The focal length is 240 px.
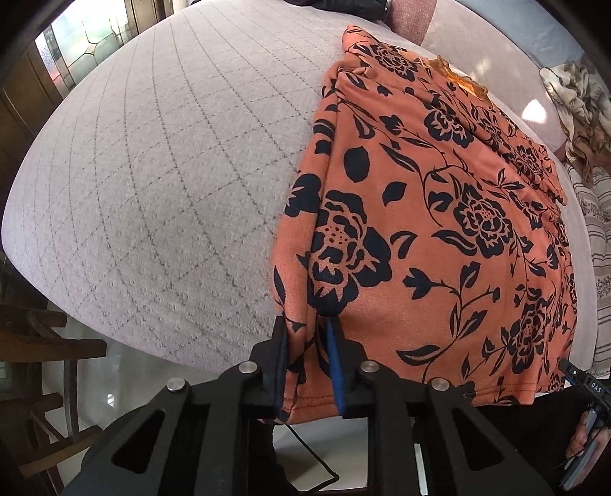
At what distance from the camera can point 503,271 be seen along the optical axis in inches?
5.81

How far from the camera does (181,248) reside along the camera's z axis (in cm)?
12.5

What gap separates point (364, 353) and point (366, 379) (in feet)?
0.054

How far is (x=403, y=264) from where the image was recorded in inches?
5.24

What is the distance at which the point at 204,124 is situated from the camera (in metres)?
0.145

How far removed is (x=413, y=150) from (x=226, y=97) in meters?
0.163

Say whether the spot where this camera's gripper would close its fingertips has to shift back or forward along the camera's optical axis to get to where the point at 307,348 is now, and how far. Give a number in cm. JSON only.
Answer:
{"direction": "back", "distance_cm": 1.9}

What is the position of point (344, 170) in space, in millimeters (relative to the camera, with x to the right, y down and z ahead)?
(24, -55, 132)

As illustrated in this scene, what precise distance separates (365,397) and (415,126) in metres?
0.219

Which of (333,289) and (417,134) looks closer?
(333,289)

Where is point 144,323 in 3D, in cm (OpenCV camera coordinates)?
(-9.7, 3.7, 11.5)

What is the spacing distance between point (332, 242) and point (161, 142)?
0.483 ft

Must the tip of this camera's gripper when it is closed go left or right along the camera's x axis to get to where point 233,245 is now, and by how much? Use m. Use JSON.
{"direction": "left", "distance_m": 0.040}

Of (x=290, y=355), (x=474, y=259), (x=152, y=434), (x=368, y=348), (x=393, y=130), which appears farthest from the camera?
(x=393, y=130)

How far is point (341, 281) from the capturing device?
123 mm

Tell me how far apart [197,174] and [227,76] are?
0.130m

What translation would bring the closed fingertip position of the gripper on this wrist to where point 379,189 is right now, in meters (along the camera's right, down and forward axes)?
(0.047, -0.080, 0.005)

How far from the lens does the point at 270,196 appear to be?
5.40 inches

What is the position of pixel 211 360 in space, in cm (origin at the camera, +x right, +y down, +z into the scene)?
(-5.4, 5.7, 12.1)

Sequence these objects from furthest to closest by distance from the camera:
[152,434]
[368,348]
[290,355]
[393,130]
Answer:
[393,130], [368,348], [290,355], [152,434]

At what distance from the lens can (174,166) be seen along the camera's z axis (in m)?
0.133

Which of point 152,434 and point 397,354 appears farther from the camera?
point 397,354

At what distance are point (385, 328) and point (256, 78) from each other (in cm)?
23.8

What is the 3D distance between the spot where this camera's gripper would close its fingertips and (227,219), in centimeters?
7.5

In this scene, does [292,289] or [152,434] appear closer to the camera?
[152,434]

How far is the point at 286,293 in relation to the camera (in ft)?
0.375

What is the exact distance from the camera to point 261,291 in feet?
0.418
